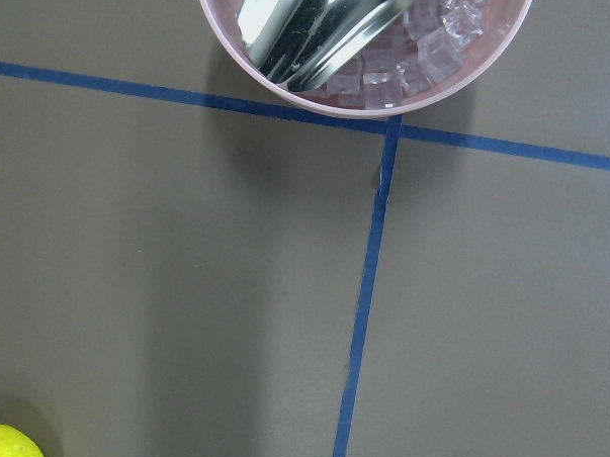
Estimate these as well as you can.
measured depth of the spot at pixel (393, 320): 36.3 centimeters
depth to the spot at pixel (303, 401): 36.4 centimeters
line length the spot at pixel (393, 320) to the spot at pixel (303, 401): 9.4 centimeters
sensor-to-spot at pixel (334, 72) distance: 29.0 centimeters
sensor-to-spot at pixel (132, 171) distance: 36.4 centimeters
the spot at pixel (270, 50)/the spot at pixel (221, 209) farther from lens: the spot at pixel (221, 209)
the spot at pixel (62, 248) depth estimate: 36.5 centimeters
